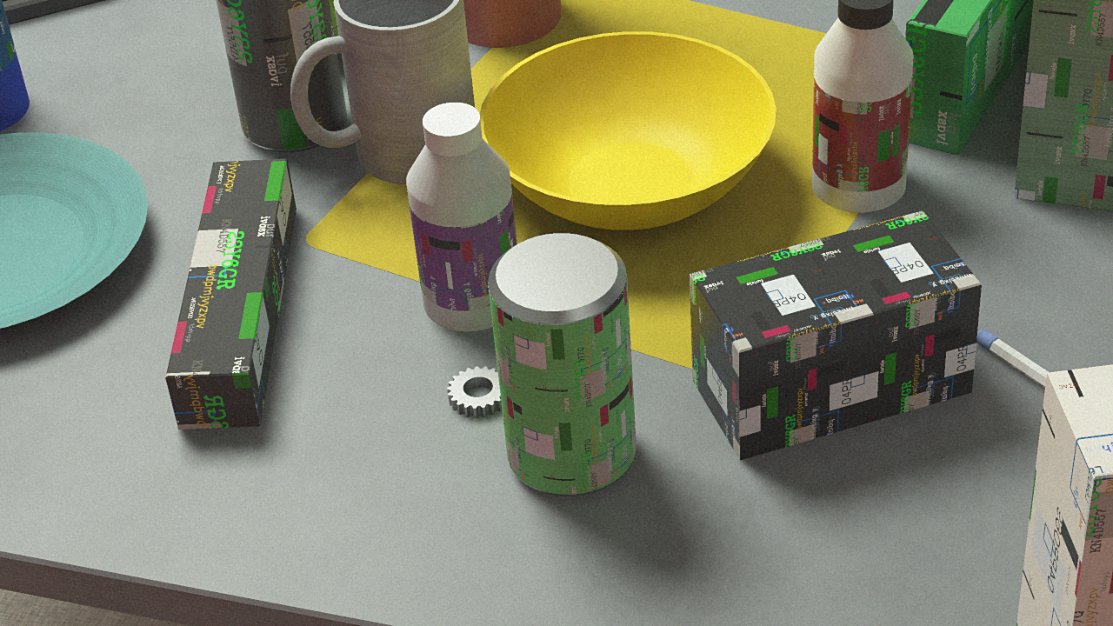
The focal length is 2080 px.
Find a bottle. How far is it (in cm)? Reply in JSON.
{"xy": [862, 109], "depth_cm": 115.3}
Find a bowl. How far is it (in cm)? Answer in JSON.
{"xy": [629, 127], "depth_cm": 126.6}
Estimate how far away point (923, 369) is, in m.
1.056
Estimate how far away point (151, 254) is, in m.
1.213
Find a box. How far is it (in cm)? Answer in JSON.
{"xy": [833, 333], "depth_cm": 101.9}
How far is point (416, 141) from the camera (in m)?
1.227
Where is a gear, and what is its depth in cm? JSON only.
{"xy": [470, 382], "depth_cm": 110.5}
